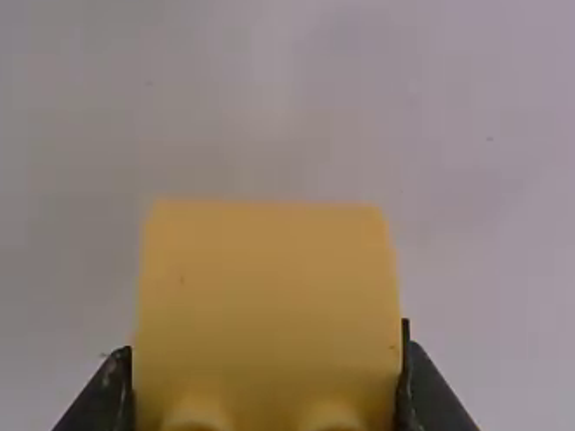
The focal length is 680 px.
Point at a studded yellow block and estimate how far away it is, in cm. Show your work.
Pixel: (266, 350)
Endpoints: (134, 377), (396, 377)
Apparent span = 396 − 134 = 262 px
Real span ≈ 3.1 cm
Depth = focal length × real span / apparent span = 680 × 3.1 / 262 = 8.0 cm
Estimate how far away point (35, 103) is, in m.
0.124
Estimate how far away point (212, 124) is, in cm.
12.9
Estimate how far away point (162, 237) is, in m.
0.087
